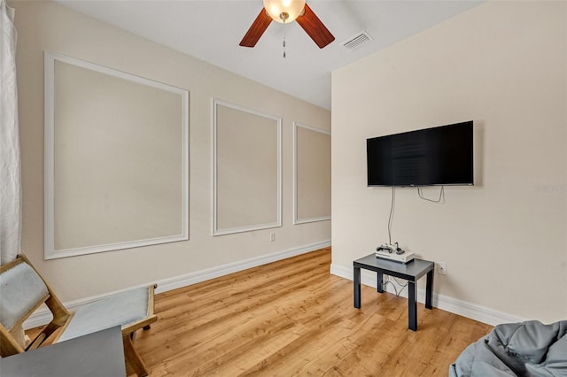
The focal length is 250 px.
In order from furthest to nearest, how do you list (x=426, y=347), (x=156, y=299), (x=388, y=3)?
(x=156, y=299), (x=388, y=3), (x=426, y=347)

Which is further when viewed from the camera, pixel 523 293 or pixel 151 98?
pixel 151 98

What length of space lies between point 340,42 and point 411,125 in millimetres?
1202

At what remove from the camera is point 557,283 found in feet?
6.09

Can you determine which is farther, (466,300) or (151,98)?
(151,98)

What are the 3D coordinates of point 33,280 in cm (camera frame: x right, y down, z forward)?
(-171, 63, 168)

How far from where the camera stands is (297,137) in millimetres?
4383

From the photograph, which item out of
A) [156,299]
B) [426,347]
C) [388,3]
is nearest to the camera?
[426,347]

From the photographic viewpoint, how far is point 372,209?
293 cm

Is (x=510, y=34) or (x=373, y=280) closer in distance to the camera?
(x=510, y=34)

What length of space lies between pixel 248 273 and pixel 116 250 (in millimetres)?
1628

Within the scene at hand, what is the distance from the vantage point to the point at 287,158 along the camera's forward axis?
4.22 m

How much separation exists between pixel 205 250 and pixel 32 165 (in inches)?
73.0

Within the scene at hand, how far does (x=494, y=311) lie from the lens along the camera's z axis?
2.11 meters

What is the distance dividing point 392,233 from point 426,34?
6.90 ft

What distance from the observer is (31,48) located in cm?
211

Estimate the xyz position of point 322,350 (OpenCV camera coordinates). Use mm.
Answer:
(287, 1182, 1791)

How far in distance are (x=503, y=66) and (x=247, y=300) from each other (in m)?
3.19

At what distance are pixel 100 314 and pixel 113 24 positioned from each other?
8.86ft

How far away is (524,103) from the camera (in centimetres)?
199

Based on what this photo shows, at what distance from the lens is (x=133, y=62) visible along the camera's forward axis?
265 centimetres

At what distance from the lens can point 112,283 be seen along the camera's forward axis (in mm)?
2480

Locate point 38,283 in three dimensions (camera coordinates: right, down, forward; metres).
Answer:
(-1.69, 0.66, 1.70)
